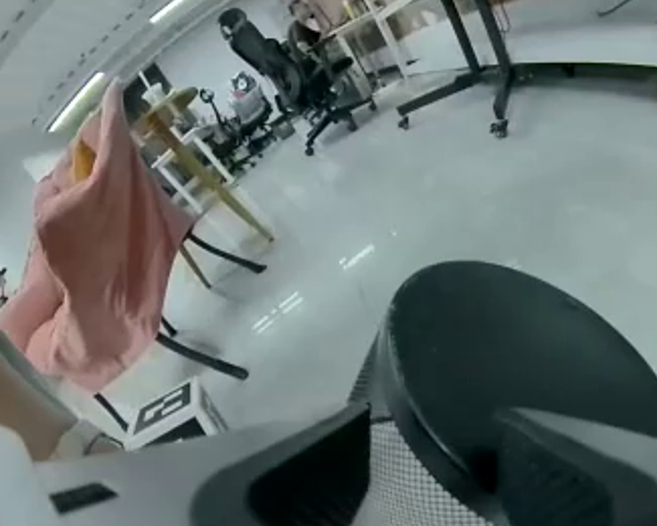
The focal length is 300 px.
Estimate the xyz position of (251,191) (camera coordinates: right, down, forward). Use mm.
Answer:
(-664, -600, 2679)

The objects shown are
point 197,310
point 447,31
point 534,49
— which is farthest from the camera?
point 447,31

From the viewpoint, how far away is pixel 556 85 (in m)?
0.87

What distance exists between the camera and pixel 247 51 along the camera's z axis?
1871 millimetres

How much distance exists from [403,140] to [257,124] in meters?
4.12

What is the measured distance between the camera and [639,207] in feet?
1.20

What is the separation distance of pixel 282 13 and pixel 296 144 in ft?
11.47

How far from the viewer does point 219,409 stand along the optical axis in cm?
80.5

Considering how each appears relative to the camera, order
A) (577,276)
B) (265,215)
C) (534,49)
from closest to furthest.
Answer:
(577,276) < (534,49) < (265,215)

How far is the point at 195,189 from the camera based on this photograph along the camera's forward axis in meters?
4.63

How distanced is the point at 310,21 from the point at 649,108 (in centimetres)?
357.4

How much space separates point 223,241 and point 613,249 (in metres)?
1.96

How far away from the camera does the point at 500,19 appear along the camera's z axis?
4.425 ft

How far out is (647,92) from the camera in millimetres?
523

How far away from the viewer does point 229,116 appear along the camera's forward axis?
5021 millimetres

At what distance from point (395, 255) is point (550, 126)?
64.0 cm

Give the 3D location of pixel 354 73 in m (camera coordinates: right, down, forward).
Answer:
(0.166, -1.921, 2.877)

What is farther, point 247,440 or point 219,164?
point 219,164

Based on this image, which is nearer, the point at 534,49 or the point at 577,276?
the point at 577,276

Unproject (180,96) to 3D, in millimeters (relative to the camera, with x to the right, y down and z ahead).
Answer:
(-646, -669, 1210)

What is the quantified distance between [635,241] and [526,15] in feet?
5.64

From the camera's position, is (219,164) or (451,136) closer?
(451,136)

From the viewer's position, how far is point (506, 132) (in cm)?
83.0
